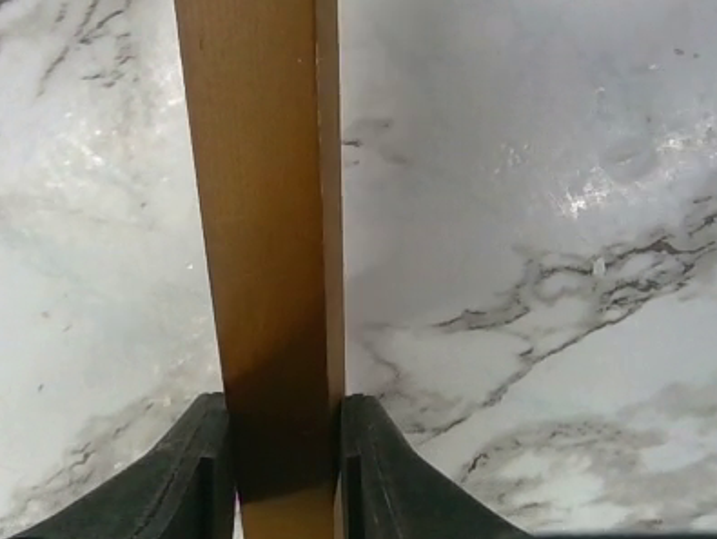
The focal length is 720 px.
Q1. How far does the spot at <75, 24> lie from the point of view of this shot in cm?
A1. 15.7 centimetres

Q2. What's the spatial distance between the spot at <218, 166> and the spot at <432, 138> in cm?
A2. 6.2 centimetres

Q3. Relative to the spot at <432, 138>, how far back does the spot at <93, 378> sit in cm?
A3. 3.5 centimetres

